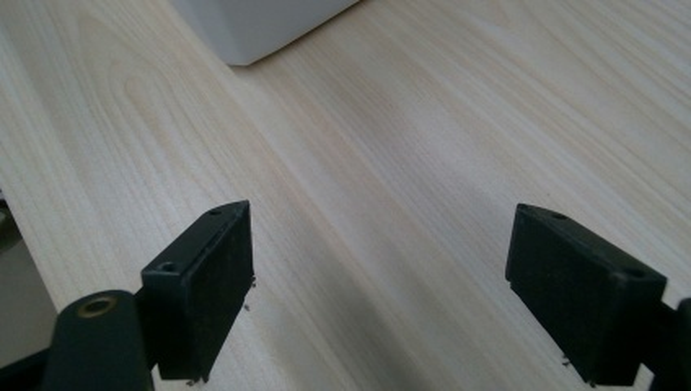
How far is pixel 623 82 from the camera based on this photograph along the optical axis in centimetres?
16.6

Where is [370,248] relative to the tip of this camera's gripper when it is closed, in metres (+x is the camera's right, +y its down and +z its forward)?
(0.002, 0.015, 0.032)

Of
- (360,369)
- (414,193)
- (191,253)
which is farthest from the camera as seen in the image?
(414,193)

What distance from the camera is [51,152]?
0.163 metres

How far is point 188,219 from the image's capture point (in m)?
0.151

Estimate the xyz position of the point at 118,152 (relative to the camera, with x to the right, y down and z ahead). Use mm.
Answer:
(-104, -20, 162)

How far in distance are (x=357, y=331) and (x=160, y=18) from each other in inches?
7.33

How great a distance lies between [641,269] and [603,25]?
6.61 inches

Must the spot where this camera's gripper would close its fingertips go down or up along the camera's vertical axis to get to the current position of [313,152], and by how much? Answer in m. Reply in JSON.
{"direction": "up", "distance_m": 0.026}

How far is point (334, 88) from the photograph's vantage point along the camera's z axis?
170 mm

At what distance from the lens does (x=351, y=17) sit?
0.184 metres

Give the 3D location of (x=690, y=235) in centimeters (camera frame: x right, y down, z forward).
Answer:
(14.0, 1.6, 14.3)

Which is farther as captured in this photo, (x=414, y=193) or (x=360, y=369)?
(x=414, y=193)

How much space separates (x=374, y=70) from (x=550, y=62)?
8.6cm

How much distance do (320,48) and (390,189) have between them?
0.271 feet

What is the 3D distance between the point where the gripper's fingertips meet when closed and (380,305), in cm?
4.4

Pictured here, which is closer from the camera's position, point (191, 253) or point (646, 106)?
point (191, 253)

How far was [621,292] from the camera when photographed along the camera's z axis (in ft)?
0.209

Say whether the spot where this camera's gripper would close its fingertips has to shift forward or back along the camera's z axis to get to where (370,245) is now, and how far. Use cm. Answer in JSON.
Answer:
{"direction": "forward", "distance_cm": 3.3}

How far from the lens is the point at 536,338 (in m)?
0.132

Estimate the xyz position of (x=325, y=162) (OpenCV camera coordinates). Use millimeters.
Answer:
(-9, -15, 158)

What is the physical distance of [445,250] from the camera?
143 millimetres

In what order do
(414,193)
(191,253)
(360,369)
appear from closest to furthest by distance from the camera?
(191,253), (360,369), (414,193)

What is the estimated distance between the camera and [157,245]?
0.147 metres

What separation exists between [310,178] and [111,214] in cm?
8.7

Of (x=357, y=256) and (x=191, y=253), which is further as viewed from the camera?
(x=357, y=256)

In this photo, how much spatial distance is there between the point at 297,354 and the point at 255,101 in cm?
11.3
